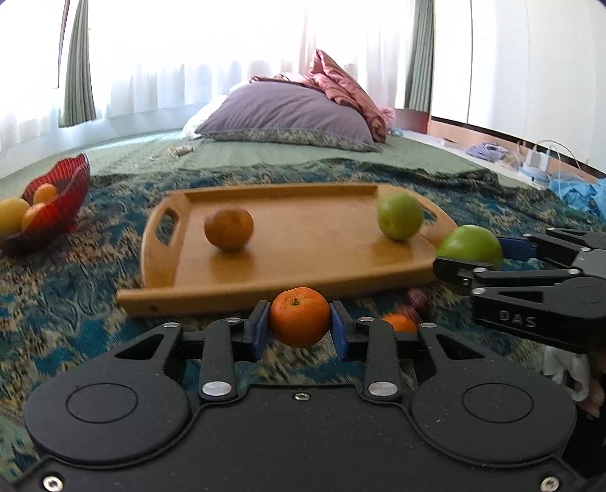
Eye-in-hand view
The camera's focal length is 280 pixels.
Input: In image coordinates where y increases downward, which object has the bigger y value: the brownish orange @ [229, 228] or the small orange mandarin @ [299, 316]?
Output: the small orange mandarin
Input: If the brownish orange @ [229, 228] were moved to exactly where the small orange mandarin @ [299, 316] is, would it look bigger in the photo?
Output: yes
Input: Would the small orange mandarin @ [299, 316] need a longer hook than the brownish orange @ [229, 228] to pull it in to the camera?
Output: no
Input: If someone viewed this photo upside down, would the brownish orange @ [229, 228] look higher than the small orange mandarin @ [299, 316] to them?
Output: no
